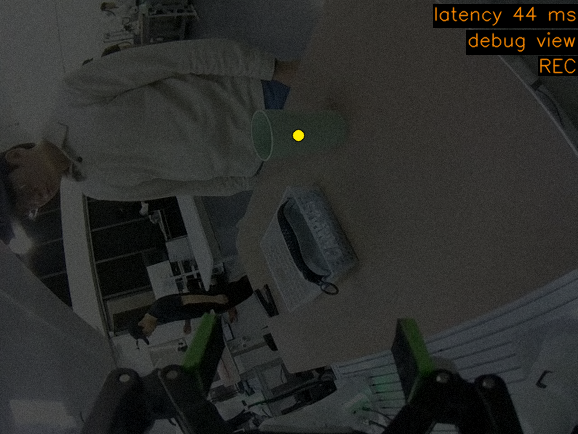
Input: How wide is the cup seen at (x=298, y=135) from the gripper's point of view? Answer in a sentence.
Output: It's about 2.6 in across.
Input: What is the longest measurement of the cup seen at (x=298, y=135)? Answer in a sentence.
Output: It comes to about 6.3 in.
